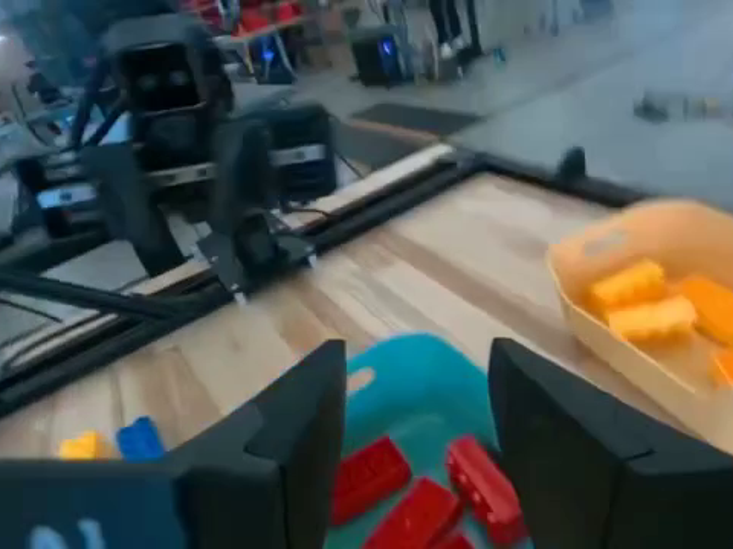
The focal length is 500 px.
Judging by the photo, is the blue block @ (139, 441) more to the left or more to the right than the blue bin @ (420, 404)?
Left

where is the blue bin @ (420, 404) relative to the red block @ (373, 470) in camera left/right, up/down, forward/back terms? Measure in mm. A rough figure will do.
Right by 37mm; up by 36mm; forward by 40mm

